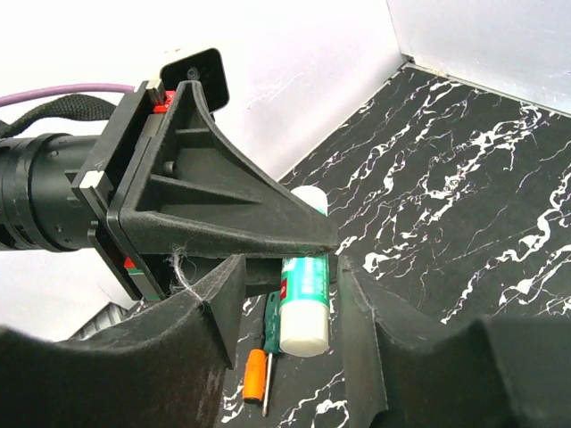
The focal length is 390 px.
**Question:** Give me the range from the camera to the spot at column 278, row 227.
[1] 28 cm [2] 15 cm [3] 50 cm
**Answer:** 2

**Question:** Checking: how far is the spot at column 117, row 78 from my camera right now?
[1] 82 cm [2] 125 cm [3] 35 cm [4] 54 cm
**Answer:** 4

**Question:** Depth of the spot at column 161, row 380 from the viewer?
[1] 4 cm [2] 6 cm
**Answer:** 2

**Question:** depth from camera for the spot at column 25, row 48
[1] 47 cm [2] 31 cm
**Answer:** 1

